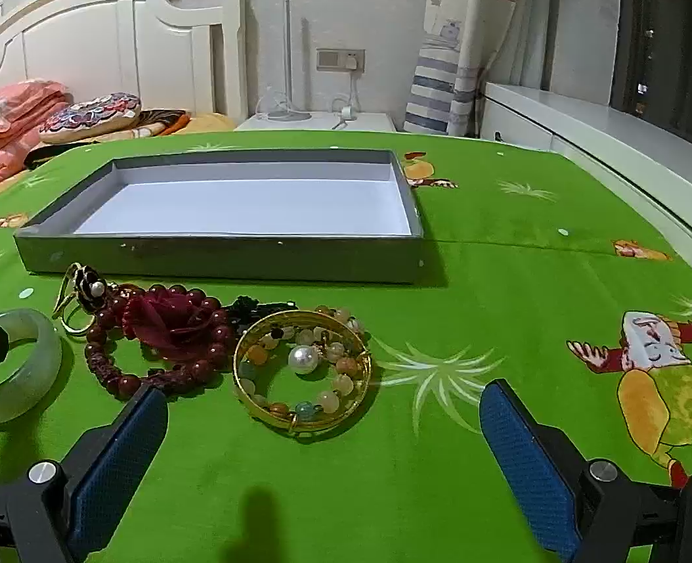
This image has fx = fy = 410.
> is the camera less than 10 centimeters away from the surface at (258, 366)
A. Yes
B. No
B
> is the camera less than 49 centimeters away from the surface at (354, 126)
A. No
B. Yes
A
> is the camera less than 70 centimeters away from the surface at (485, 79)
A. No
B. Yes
A
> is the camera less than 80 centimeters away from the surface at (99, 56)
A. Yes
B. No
B
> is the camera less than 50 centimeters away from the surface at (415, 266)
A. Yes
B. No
A
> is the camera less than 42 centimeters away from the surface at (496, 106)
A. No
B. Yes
A
